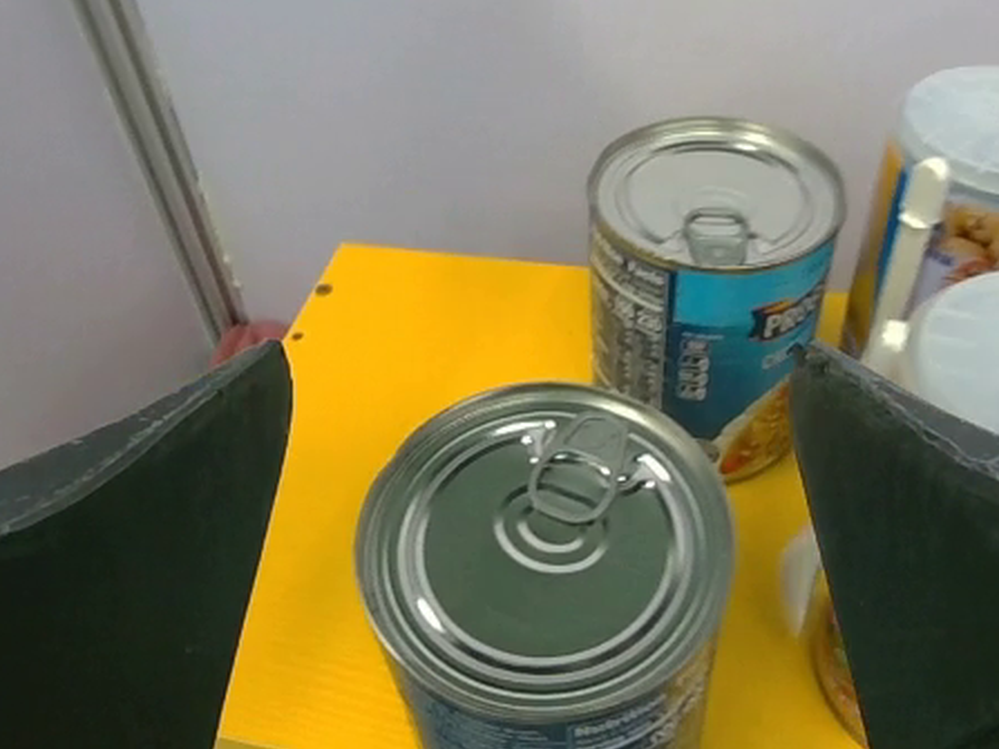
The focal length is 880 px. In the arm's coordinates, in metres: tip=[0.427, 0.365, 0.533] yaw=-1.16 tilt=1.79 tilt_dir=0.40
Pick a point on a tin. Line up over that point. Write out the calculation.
Tin: pixel (544, 551)
Spot straight below the gripper: (550, 578)
Error right in the image ≈ -0.001 m
Error up in the image ≈ 0.007 m
Image right, in the arm's axes = (cos(yaw), sin(yaw)) = (cos(-1.16), sin(-1.16)) = (0.399, -0.917)
Image up, in the arm's axes = (-sin(yaw), cos(yaw)) = (0.917, 0.399)
Move = error right × image right + error up × image up = -0.001 × (0.399, -0.917) + 0.007 × (0.917, 0.399) = (0.006, 0.004) m
Goal = tip + move = (0.427, 0.365) + (0.006, 0.004) = (0.433, 0.369) m
Distance to move = √(0.006² + 0.004²) = 0.007 m
Lined up before moving (within 0.02 m)? 0.007 < 0.02, so yes
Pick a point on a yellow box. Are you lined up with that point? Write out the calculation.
Yellow box: pixel (401, 334)
Spot straight below the gripper: (550, 578)
Error right in the image ≈ -0.071 m
Error up in the image ≈ 0.190 m
Image right, in the arm's axes = (cos(yaw), sin(yaw)) = (cos(-1.16), sin(-1.16)) = (0.399, -0.917)
Image up, in the arm's axes = (-sin(yaw), cos(yaw)) = (0.917, 0.399)
Move = error right × image right + error up × image up = -0.071 × (0.399, -0.917) + 0.190 × (0.917, 0.399) = (0.146, 0.141) m
Goal = tip + move = (0.427, 0.365) + (0.146, 0.141) = (0.573, 0.506) m
Distance to move = √(0.146² + 0.141²) = 0.203 m
Lined up (within 0.02 m)? 0.203 ≥ 0.02, so no
